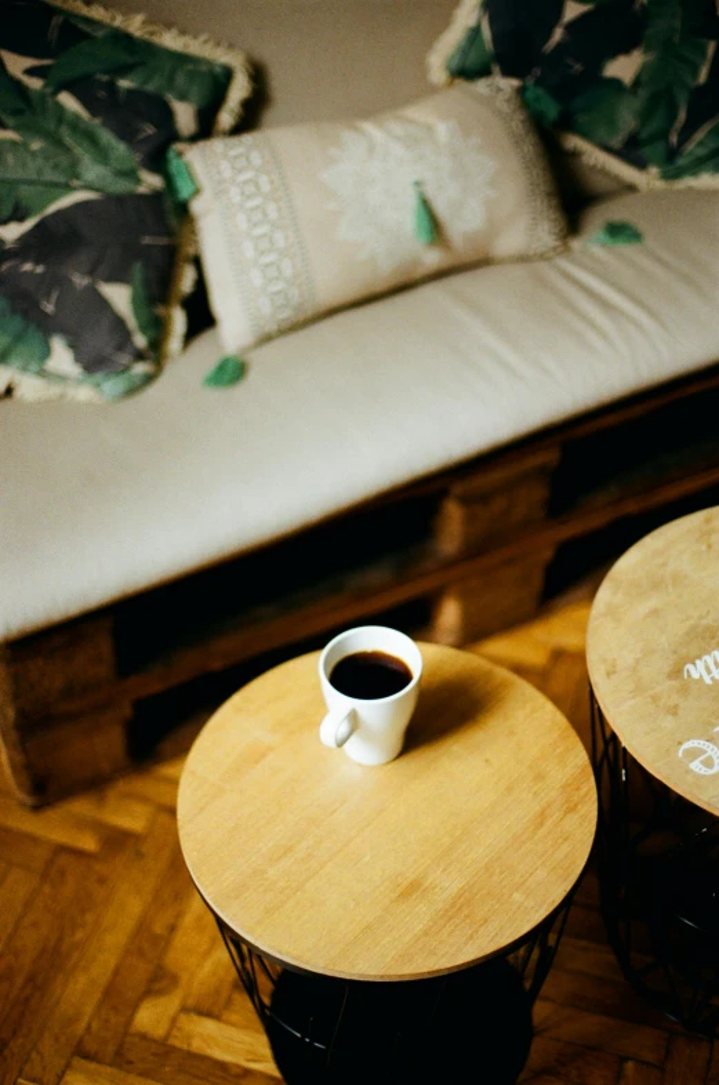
nearer of the beige cushion near (366,206) and the surface at (75,627): the surface at (75,627)
the surface at (209,410) depth from viewpoint: 1.65 metres
more distant of the surface at (36,145) / the white ceramic coffee cup near (376,714): the surface at (36,145)
camera range to the black coffee in cup near (370,675): 1.31 metres
depth of the surface at (554,530): 1.79 metres
distance the black coffee in cup near (370,675) to the white ceramic coffee cup near (376,714): 0.06 metres
Euclidean the beige cushion near (366,206)–the surface at (36,145): 0.38 metres
